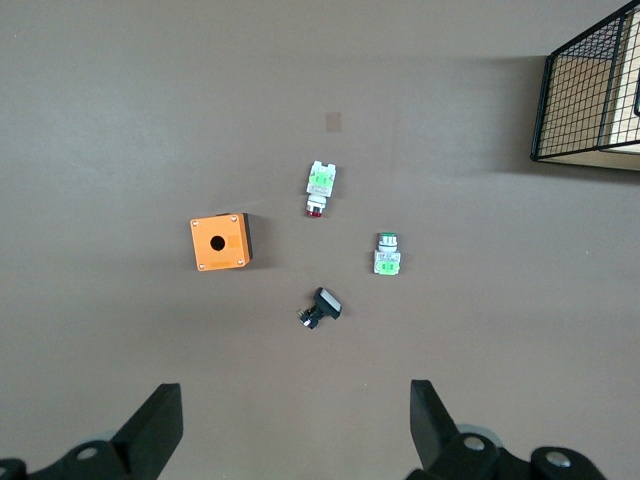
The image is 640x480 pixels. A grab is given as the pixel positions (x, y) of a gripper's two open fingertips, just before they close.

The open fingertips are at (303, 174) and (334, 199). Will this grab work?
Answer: Yes

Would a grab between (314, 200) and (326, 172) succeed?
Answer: No

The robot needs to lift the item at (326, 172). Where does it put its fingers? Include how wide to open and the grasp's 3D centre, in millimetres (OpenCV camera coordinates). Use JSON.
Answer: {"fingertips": [[302, 186], [337, 194]], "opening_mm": 56, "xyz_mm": [-6, -85, 607]}

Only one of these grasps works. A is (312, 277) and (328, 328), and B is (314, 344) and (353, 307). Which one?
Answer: A

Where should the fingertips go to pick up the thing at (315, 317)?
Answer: [[304, 295], [343, 320]]

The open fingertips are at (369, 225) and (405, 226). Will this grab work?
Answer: No

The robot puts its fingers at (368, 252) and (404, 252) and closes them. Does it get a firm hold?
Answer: Yes

